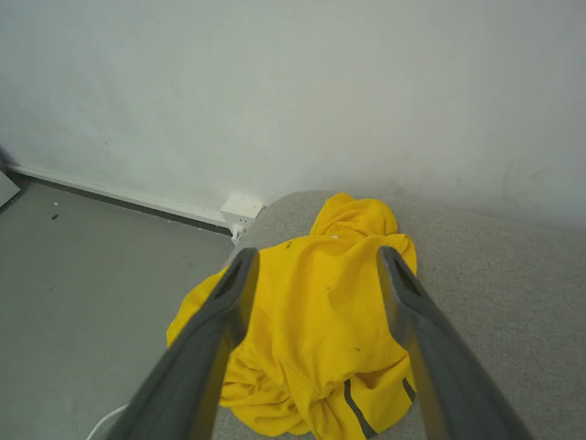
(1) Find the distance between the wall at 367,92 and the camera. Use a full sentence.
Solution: The range from the camera to the wall at 367,92 is 384 millimeters.
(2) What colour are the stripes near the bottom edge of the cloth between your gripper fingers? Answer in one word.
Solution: Black
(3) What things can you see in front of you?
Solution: I can see a crumpled yellow cloth on a grey surface, a pale wall, a grey floor, a white box by the wall and my two gripper fingers.
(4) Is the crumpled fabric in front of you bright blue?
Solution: No, it's yellow.
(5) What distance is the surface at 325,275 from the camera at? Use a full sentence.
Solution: The distance from the camera to the surface at 325,275 is 231 millimeters.
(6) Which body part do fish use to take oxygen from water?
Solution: Fish use their gills to take oxygen from water.
